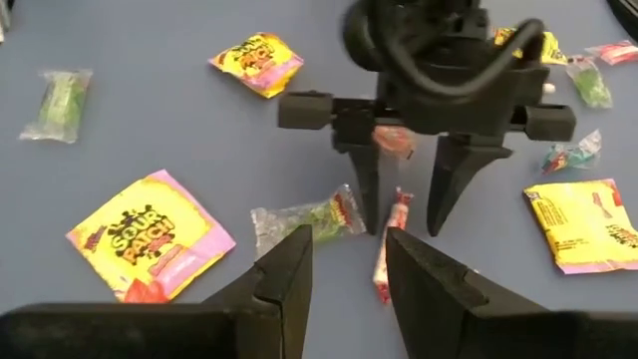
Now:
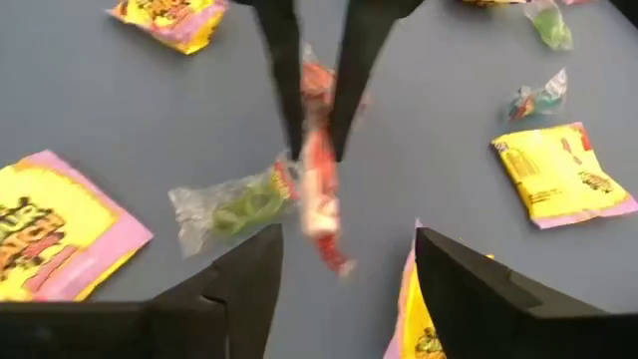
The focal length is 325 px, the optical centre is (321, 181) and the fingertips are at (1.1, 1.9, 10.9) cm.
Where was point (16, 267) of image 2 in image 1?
[144, 256]
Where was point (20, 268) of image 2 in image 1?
[146, 257]
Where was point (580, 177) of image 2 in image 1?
[608, 230]
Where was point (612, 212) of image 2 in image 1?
[635, 266]
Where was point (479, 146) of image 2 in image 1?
[513, 194]
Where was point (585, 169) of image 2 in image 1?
[614, 223]
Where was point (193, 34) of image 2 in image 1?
[273, 82]
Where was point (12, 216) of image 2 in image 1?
[141, 218]
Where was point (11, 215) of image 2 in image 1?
[140, 217]
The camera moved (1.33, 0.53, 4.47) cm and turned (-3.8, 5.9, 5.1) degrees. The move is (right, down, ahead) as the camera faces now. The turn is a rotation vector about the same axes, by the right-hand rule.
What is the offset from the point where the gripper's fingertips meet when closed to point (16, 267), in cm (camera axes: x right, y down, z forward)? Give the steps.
Same point in image 1: (144, 256)
Lens distortion: small
Corrected for the turn = (144, 256) rotated by (3.8, -5.9, -5.1) degrees = (108, 255)
Shift in x = 108 - 16 = 92 px
Pixels from centre = 108 - 321 = -213 px
Depth = (focal length * move right - pixels from centre * move ahead) / shift = (325 * 1.33 - (-213) * 4.47) / 92 = (432.25 - (-952.11)) / 92 = 1384.36 / 92 = 15.0 cm
Right of the camera ≈ -14.3 cm
Down from the camera ≈ 4.1 cm
From the fingertips = (right, down, depth) - fingertips = (-14.3, 4.1, 15.0) - (1.1, 1.9, 10.9) = (-15.4, 2.2, 4.1) cm
Would closing now pinch that exact spot? no
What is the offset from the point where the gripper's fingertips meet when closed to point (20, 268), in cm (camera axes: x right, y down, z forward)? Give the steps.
Same point in image 1: (146, 257)
Lens distortion: small
Corrected for the turn = (146, 257) rotated by (3.8, -5.9, -5.1) degrees = (110, 256)
Shift in x = 110 - 20 = 90 px
Pixels from centre = 110 - 321 = -211 px
Depth = (focal length * move right - pixels from centre * move ahead) / shift = (325 * 1.33 - (-211) * 4.47) / 90 = (432.25 - (-943.17)) / 90 = 1375.42 / 90 = 15.3 cm
Right of the camera ≈ -14.4 cm
Down from the camera ≈ 4.2 cm
From the fingertips = (right, down, depth) - fingertips = (-14.4, 4.2, 15.3) - (1.1, 1.9, 10.9) = (-15.5, 2.3, 4.4) cm
Would closing now pinch that exact spot? no
